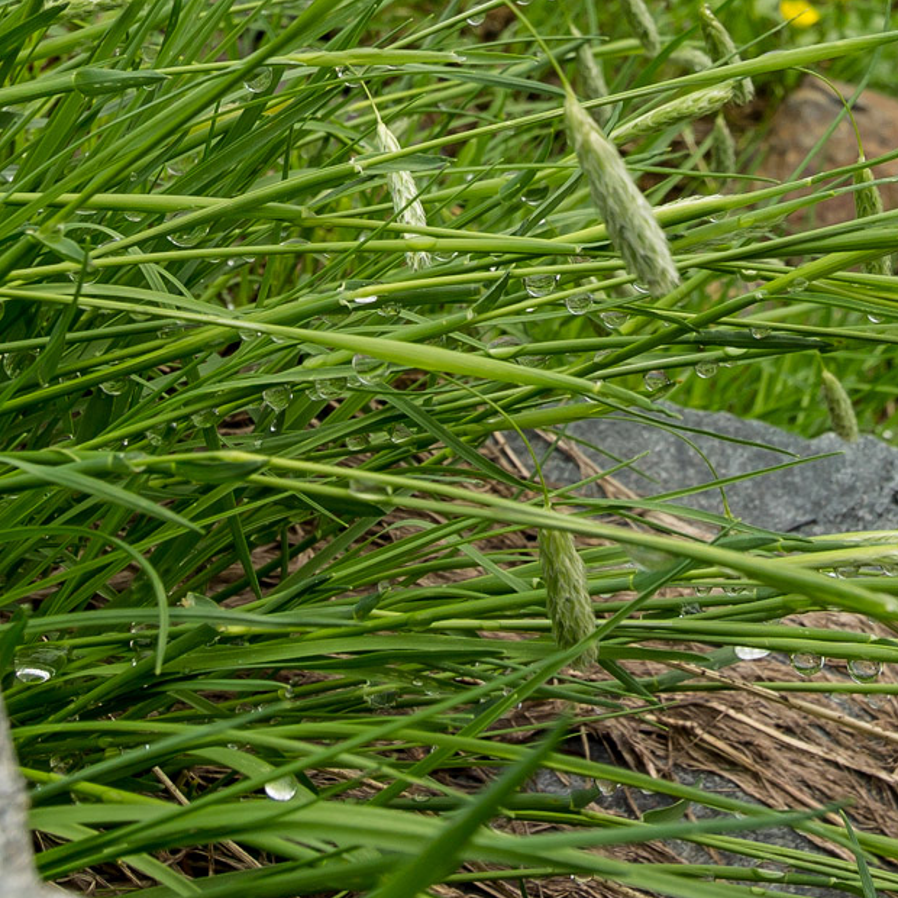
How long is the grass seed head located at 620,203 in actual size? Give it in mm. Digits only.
56
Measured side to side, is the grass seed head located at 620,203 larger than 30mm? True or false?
false
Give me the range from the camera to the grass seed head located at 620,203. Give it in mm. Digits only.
617
